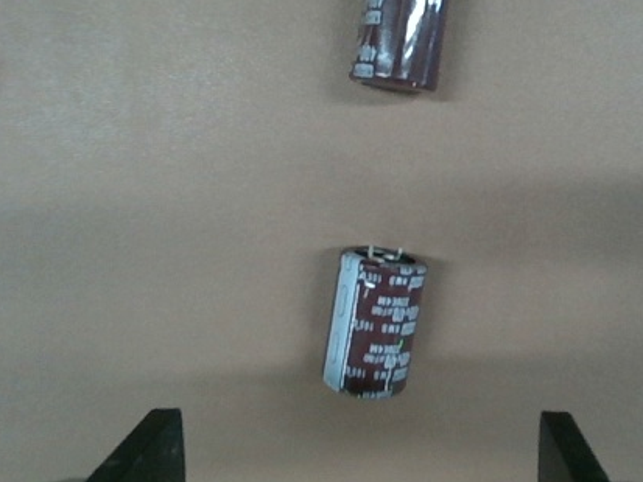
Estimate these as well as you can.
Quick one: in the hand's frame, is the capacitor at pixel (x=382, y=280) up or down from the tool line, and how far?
Up 39 mm.
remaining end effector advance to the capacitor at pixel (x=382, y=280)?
33 mm.
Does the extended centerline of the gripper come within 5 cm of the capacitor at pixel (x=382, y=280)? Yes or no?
Yes.
